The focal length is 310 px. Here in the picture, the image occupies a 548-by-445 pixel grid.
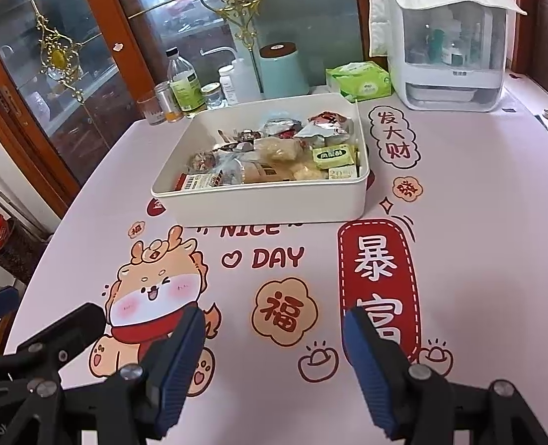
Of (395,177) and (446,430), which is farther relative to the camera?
(395,177)

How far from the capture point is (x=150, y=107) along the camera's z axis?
0.770m

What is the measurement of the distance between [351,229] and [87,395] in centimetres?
38.9

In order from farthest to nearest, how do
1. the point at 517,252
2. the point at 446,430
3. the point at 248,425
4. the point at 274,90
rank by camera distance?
the point at 274,90 → the point at 517,252 → the point at 248,425 → the point at 446,430

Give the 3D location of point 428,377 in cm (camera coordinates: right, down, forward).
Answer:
(4.6, 4.5, 7.2)

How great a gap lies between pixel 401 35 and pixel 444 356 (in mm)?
544

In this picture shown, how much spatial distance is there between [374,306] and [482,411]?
28.6cm

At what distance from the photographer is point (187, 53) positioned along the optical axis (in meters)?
0.730

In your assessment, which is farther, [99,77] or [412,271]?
[99,77]

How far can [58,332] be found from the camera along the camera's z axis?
0.337 feet

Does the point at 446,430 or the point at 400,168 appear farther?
the point at 400,168

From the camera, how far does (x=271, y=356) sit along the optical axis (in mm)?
323

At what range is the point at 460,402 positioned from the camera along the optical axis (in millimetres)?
65

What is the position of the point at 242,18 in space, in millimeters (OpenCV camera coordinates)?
(-81, -523, 645)

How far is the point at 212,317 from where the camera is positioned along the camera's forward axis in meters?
0.372

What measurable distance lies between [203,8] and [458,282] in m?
0.812

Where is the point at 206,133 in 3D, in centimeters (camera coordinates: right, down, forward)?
(-13.9, -18.6, 60.4)

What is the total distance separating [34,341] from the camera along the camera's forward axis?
0.289ft

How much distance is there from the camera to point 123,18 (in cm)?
62.0

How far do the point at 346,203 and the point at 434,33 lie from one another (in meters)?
0.427

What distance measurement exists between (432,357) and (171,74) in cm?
80.5

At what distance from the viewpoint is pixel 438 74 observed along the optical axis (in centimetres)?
48.8

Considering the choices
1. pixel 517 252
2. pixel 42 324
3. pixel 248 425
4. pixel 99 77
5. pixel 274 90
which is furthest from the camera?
pixel 99 77
